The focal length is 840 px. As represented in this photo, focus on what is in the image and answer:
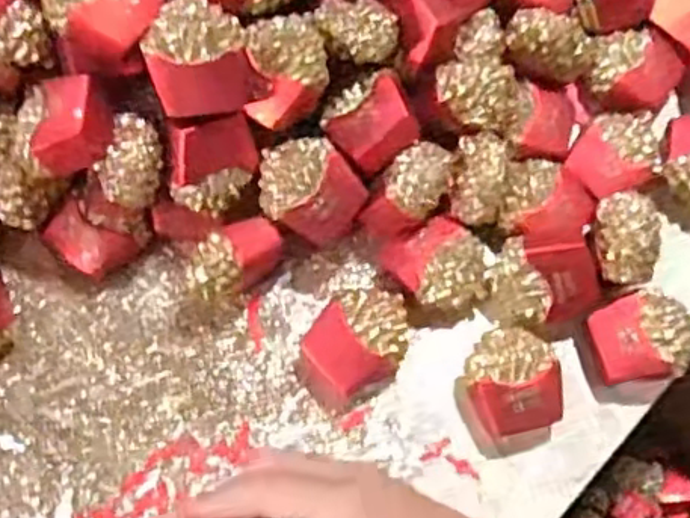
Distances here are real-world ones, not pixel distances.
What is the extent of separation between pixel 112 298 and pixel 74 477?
146 mm

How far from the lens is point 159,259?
0.708m

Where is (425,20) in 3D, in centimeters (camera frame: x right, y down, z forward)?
(6.2, -18.6, 66.4)

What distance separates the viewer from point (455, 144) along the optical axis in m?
0.692

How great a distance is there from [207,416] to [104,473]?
0.089m

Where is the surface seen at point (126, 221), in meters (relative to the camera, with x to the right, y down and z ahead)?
(-0.176, -0.030, 0.676)

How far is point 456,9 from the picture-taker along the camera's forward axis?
27.07 inches

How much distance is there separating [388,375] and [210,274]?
0.158 metres

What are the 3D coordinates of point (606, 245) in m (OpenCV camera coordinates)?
(0.204, -0.010, 0.661)

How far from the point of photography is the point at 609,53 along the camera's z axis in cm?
73.4

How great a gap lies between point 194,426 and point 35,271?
0.184 metres

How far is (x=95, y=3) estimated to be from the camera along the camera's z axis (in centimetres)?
58.2

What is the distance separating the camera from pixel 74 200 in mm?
683

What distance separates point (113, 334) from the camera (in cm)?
68.6

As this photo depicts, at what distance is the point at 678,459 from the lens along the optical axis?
1150 millimetres

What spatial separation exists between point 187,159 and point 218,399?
0.193m

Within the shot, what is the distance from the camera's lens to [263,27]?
63.9cm

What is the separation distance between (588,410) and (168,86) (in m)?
0.406
